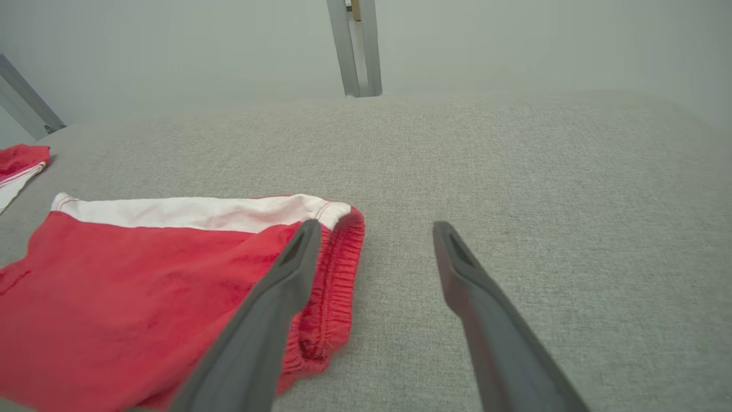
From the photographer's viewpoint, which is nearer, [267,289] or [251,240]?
[267,289]

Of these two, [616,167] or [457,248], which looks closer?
[457,248]

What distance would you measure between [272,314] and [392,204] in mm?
174

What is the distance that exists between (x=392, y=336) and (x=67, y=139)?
608mm

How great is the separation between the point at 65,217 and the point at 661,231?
0.498 m

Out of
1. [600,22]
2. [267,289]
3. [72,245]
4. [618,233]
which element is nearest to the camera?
[267,289]

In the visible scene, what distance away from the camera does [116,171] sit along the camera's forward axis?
1.074 feet

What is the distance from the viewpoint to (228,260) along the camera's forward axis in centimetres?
18.1

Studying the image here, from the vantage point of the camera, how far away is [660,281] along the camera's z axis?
16.9 cm

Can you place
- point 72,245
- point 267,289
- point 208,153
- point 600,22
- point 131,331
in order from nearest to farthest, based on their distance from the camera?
point 267,289 → point 131,331 → point 72,245 → point 208,153 → point 600,22

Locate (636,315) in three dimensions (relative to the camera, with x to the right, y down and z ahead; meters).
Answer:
(0.159, 0.066, 0.158)

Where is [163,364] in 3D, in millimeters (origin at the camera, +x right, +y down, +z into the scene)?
(-111, 88, 149)

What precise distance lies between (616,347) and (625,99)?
340 millimetres

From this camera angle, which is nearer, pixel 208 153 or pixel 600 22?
pixel 208 153

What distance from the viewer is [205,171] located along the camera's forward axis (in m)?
0.300

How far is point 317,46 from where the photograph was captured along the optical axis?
0.638 metres

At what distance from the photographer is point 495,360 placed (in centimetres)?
6.1

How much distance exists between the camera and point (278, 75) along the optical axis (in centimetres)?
69.7

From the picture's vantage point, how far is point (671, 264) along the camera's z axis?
0.578 ft

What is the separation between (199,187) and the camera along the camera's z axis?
28.2cm

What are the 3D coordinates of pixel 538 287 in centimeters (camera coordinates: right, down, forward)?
(10.9, 5.3, 17.5)

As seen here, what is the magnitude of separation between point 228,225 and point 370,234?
0.361 ft

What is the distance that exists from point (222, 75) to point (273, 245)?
2.325 ft
